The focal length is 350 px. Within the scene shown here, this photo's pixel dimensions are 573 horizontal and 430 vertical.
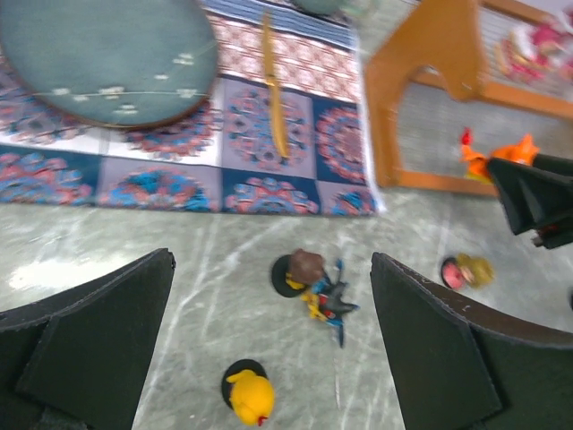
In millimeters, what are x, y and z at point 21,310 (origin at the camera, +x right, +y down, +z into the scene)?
(-62, 22, 82)

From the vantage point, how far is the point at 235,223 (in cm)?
37.9

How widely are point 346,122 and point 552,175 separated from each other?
0.241 meters

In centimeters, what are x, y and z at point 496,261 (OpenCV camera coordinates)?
(30.5, 6.3, 50.1)

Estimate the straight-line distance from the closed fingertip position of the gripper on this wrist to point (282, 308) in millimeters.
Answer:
237

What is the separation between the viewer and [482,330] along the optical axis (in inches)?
2.68

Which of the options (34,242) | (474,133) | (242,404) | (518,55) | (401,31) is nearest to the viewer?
(242,404)

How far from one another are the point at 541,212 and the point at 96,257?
0.411 metres

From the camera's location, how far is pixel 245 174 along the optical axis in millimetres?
393

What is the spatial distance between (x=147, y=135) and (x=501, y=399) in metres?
0.376

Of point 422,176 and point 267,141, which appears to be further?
point 422,176

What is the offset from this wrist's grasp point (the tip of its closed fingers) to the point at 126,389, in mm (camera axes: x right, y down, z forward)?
(-43, 35, -43)

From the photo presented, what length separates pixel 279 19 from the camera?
47.2 centimetres

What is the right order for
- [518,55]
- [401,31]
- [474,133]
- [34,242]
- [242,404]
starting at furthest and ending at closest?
[474,133] > [401,31] > [518,55] > [34,242] > [242,404]

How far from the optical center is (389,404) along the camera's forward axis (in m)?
0.386

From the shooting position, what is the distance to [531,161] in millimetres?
348

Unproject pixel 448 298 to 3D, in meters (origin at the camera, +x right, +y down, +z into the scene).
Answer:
(0.043, 0.022, 0.093)

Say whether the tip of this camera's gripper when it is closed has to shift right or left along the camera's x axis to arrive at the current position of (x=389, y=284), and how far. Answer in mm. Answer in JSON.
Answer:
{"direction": "right", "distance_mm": 42}

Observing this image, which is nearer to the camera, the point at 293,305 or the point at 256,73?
the point at 293,305

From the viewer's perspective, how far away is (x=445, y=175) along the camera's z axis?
20.01 inches

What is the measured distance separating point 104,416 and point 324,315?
0.851 feet

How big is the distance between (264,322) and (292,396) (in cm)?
7.8

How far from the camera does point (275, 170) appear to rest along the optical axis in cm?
40.9

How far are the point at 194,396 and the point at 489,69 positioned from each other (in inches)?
16.04

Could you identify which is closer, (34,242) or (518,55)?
(34,242)

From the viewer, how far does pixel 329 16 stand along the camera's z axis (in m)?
0.508

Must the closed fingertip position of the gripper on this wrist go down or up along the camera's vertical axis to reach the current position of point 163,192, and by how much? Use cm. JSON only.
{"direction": "up", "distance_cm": 4.3}
